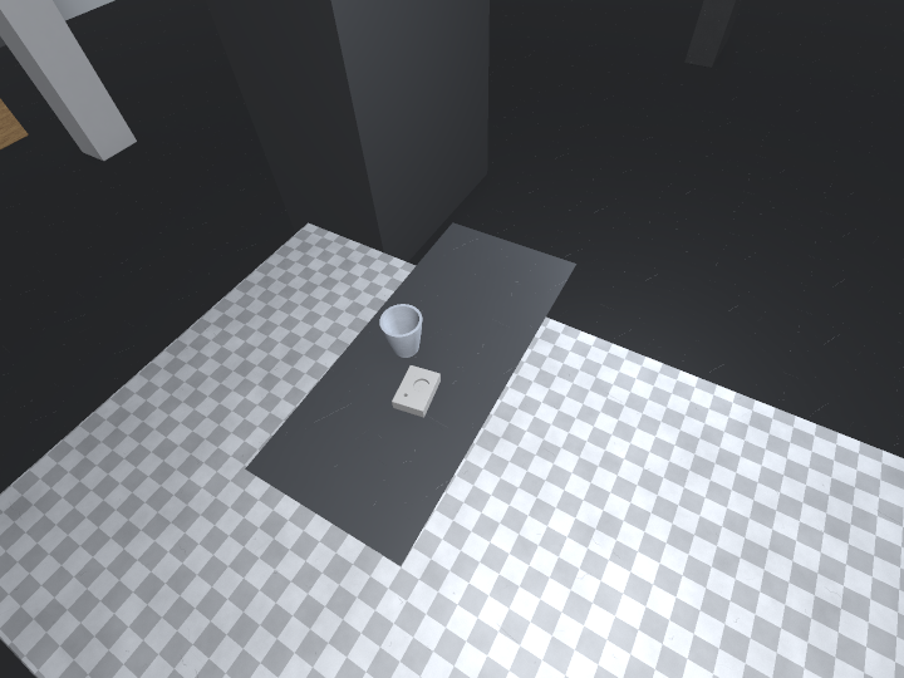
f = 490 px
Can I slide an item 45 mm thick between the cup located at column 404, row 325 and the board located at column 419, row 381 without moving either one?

no

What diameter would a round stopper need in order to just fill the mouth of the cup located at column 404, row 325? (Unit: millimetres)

about 57 mm

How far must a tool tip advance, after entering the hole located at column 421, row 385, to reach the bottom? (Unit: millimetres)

about 6 mm

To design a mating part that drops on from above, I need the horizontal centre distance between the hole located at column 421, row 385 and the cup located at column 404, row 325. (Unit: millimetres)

about 93 mm

